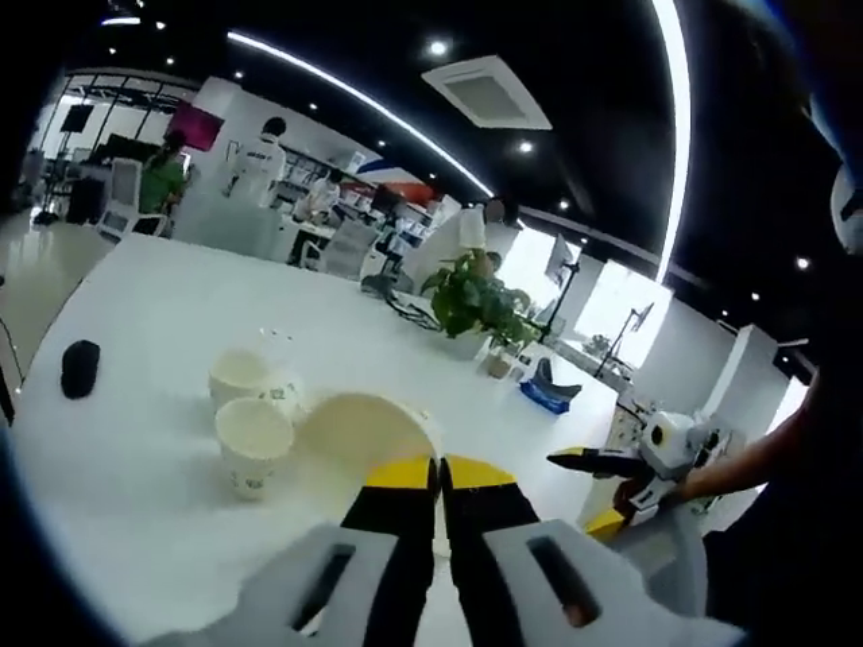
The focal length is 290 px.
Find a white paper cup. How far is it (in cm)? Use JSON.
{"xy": [256, 434], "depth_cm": 19.9}
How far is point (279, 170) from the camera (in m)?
1.782
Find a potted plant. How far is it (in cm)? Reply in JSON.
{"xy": [475, 309], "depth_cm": 84.1}
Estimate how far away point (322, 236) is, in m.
2.743
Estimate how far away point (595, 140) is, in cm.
232.9
